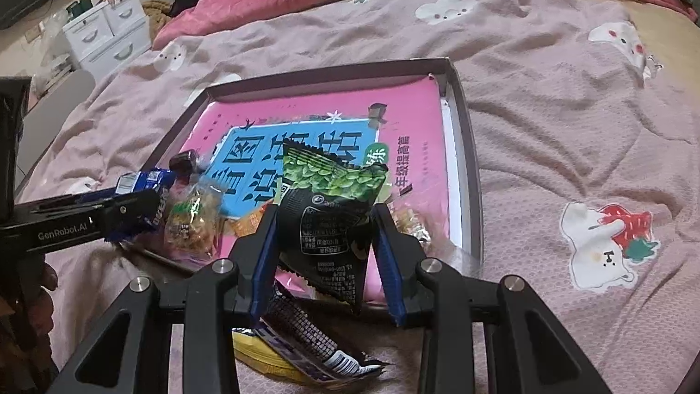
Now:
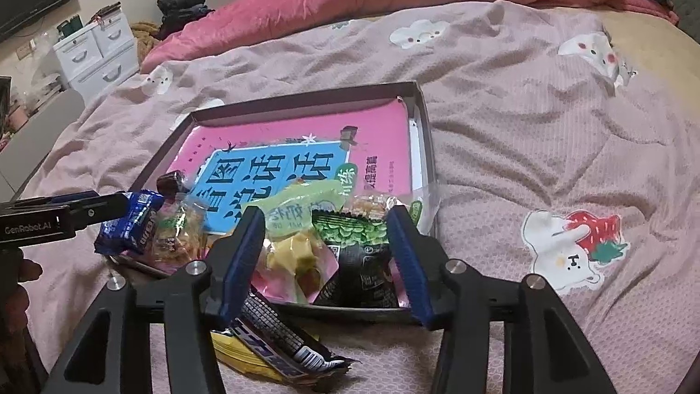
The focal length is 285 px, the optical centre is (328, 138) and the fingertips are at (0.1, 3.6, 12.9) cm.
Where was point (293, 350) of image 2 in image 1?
[325, 355]
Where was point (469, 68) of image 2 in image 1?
[502, 48]
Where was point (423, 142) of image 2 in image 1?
[458, 122]
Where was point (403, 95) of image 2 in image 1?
[434, 72]
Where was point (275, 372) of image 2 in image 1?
[300, 375]
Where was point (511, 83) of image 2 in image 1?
[544, 66]
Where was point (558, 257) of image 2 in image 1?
[595, 253]
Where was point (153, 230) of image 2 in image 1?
[165, 213]
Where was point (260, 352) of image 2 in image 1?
[286, 355]
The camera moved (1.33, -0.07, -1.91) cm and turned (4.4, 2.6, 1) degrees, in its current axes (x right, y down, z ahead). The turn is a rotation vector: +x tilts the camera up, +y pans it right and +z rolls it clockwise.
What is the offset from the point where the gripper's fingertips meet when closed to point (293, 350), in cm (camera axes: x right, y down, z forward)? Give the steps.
Match in image 1: (325, 355)
Lens distortion: noticeable, but triangulation still works here
Without the rotation = (325, 355) rotated by (-4.4, -2.6, -1) degrees = (316, 392)
Shift in y = 392 - 350 = 42 px
Pixels from centre = 392 - 138 = 254 px
Depth = (focal length · move down - pixels from centre · move ahead) / shift = (285 · (-0.07) - 254 · (-1.91)) / 42 = (-19.95 - (-485.14)) / 42 = 465.19 / 42 = 11.1 cm
Right of the camera ≈ -1.7 cm
Down from the camera ≈ 10.4 cm
Offset = (right, down, depth) - fingertips = (-1.7, 10.4, 11.1) - (0.1, 3.6, 12.9) = (-1.8, 6.8, -1.8) cm
Is that point where the fingertips would close? no
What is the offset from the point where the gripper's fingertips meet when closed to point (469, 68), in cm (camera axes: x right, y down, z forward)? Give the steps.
Match in image 1: (502, 48)
Lens distortion: too large to triangulate
Depth ≈ 29.0 cm
Right of the camera ≈ 16.2 cm
Down from the camera ≈ -8.0 cm
Offset = (right, down, depth) - fingertips = (16.2, -8.0, 29.0) - (0.1, 3.6, 12.9) = (16.1, -11.6, 16.1) cm
Is that point where the fingertips would close? no
